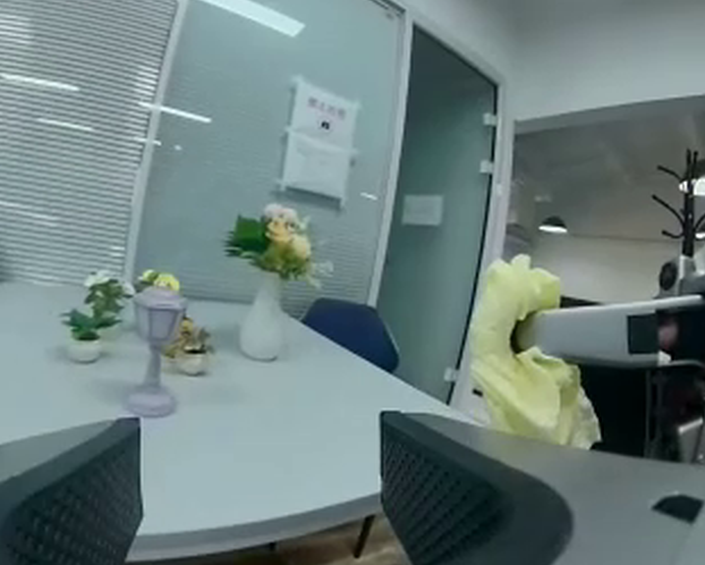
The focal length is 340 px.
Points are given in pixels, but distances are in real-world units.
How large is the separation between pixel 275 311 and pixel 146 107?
904mm

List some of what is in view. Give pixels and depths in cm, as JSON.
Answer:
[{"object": "cloth", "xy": [536, 361], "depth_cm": 18.5}, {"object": "lamp", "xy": [157, 339], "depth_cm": 41.1}]

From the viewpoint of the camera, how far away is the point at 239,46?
1.13 m

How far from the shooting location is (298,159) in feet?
4.46

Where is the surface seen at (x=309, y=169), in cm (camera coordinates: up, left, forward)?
(48.4, 17.3, 139.9)

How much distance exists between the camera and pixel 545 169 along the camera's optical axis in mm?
2709

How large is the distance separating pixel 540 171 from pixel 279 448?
10.039 feet

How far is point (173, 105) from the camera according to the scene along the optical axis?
40.60 inches

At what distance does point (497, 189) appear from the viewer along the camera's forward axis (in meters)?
2.23

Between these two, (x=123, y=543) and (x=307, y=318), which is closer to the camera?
(x=123, y=543)

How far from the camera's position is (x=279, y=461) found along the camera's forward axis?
409mm

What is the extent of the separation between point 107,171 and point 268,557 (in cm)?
142.3

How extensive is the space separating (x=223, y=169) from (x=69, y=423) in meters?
1.08

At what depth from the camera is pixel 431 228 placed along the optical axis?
2.44 meters

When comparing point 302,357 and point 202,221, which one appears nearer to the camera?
point 302,357

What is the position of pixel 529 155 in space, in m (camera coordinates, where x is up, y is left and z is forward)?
(0.978, -1.457, 2.605)

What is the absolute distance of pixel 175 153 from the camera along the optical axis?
1.07m

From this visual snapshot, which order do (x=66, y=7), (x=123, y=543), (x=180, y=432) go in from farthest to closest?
(x=66, y=7) → (x=180, y=432) → (x=123, y=543)
